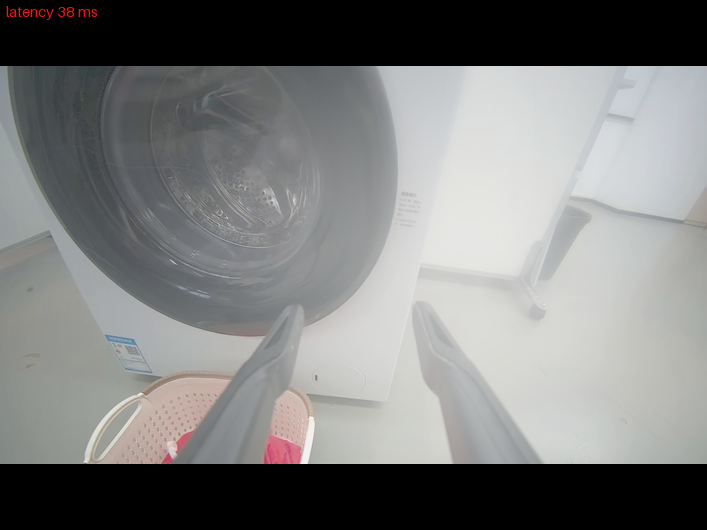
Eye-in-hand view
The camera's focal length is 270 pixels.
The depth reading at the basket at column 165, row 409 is 0.465 m.
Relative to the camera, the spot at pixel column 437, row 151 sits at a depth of 0.294 m.
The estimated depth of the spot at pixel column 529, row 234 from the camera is 0.912 m.
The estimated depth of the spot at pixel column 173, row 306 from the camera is 0.436 m.
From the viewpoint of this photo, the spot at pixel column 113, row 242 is 0.375 m away.
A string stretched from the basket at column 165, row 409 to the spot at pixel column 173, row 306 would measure 0.188 m.
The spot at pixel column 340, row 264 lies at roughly 0.340 m from the camera.
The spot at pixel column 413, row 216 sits 0.335 m from the camera.
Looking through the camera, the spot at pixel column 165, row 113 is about 0.332 m away.
